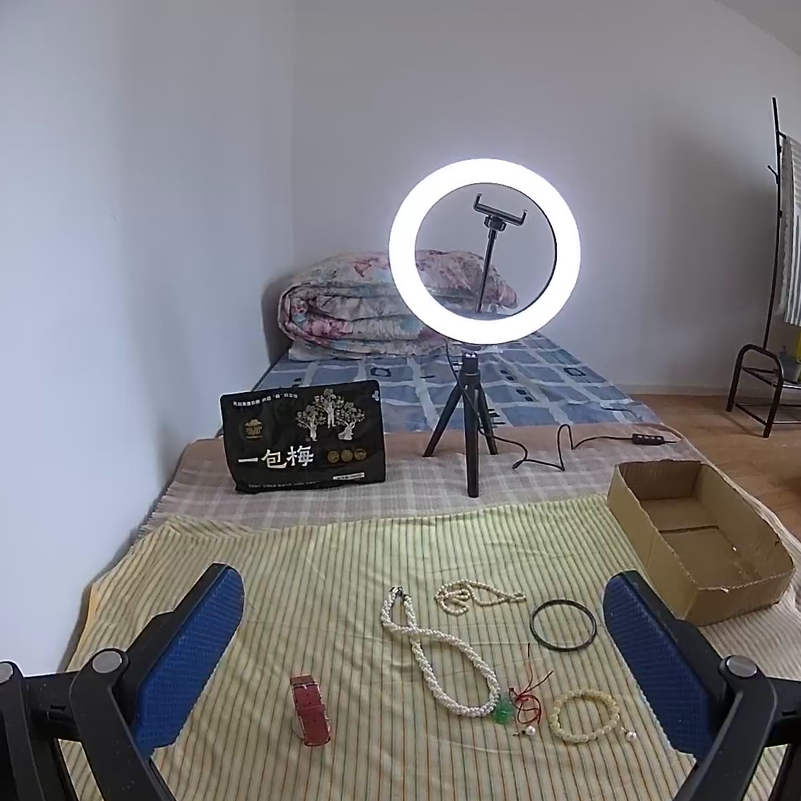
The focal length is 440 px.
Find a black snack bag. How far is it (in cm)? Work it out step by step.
Pixel: (304, 437)
Edge pixels: (223, 445), (383, 430)
Size in pixels = sqrt((383 - 223)**2 + (445 - 430)**2) = 161 px
Real size ~ 23.7 cm
Distance from the camera = focal length * real size / size in pixels = 440 * 23.7 / 161 = 64.8 cm
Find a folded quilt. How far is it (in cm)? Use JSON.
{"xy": [347, 305], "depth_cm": 126.0}
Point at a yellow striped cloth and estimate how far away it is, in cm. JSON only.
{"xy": [347, 800], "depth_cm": 24.1}
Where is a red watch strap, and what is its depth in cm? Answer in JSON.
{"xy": [310, 710], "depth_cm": 26.9}
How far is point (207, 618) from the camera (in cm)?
8.7
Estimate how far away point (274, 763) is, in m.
0.26
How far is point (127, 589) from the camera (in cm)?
40.5
